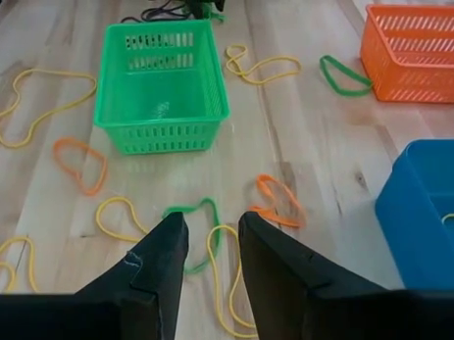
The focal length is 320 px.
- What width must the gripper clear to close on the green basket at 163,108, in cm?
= 11.1
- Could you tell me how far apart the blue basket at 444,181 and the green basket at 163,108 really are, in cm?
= 26.8
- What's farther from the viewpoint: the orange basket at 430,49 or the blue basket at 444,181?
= orange basket
